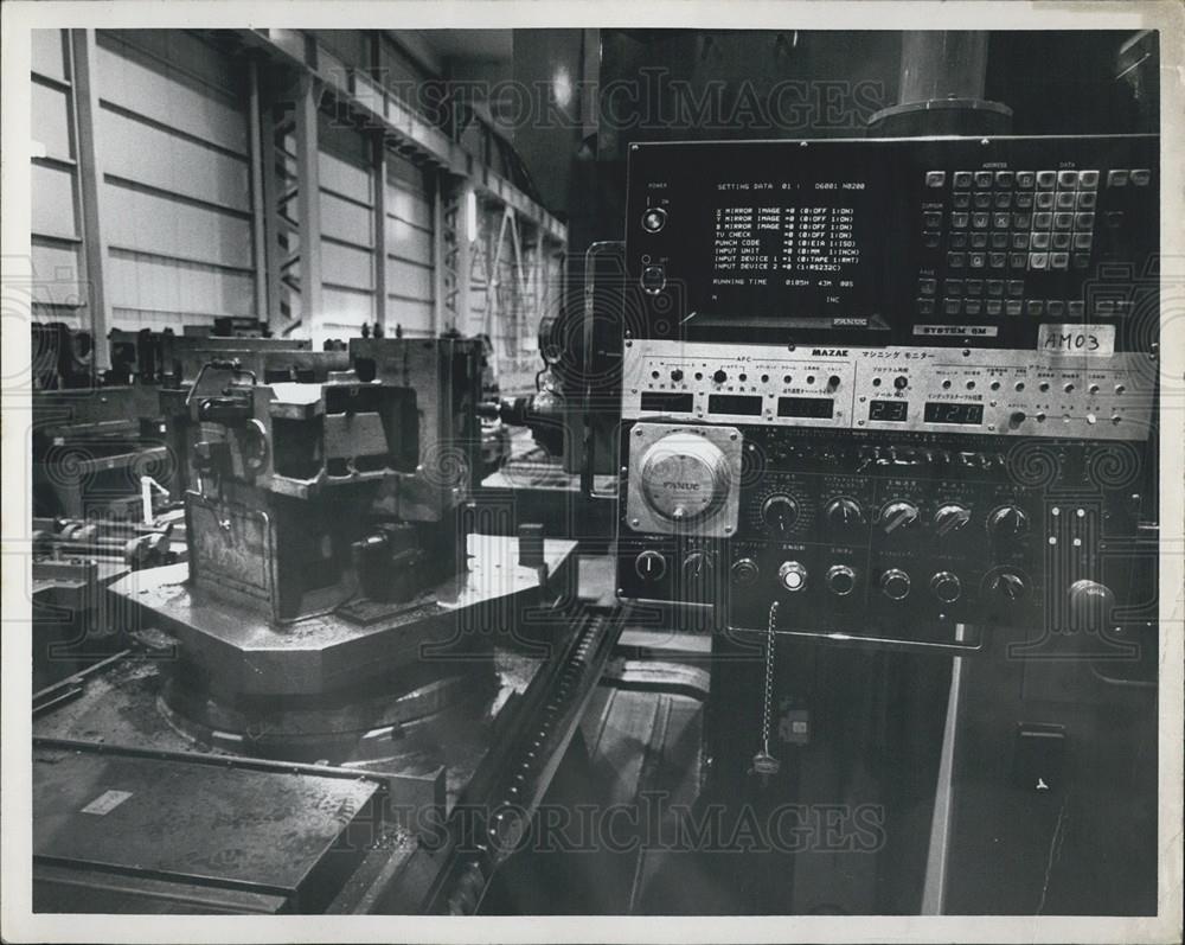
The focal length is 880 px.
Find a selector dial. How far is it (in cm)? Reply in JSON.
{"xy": [685, 478], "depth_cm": 75.3}
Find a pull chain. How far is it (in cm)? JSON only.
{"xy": [767, 704], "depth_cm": 83.9}
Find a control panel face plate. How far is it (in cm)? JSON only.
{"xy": [891, 377], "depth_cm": 73.0}
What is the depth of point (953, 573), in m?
0.748
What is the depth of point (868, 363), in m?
0.731
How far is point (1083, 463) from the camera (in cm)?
71.8
